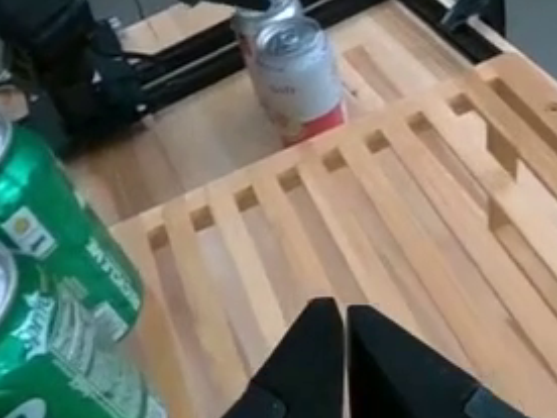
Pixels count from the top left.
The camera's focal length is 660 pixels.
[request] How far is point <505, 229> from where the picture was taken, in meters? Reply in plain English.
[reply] In camera coordinates, point <505, 229> has a depth of 0.316 m.
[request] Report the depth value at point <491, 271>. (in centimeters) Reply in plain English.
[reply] Point <491, 271> lies at roughly 30.2 cm from the camera.
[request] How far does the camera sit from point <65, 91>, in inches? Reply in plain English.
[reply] Point <65, 91> has a depth from the camera of 26.3 in.
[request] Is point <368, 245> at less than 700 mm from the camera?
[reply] yes
